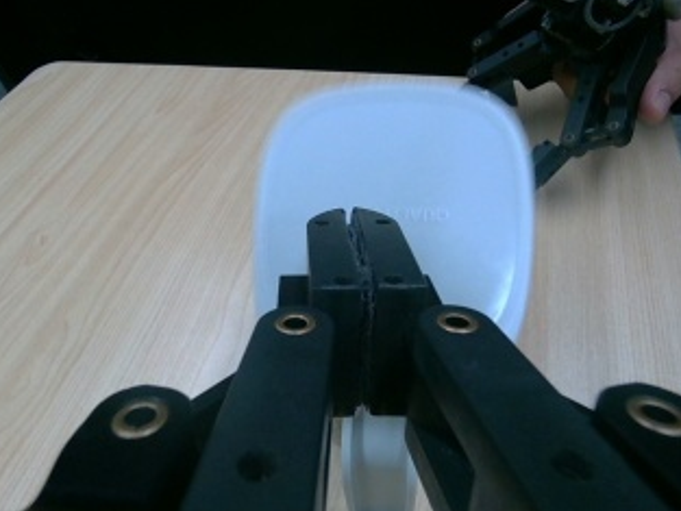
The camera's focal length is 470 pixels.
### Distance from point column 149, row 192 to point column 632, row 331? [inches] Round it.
~13 inches

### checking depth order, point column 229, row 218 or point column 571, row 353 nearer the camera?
Point column 571, row 353

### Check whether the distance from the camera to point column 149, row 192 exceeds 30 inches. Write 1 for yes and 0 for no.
0

